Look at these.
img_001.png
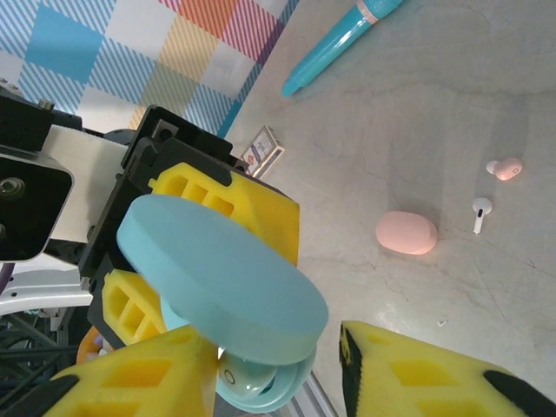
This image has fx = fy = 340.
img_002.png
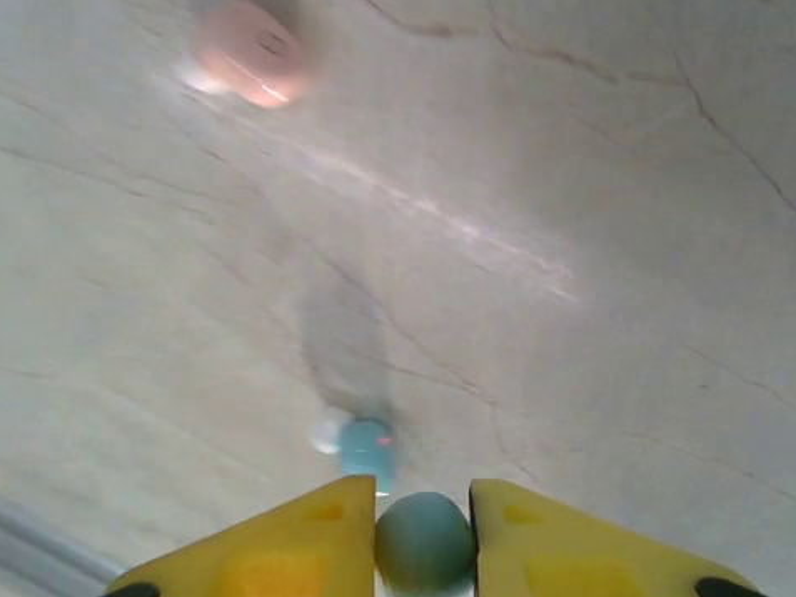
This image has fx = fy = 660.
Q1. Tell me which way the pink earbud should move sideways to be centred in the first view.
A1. left

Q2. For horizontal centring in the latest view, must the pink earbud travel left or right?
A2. right

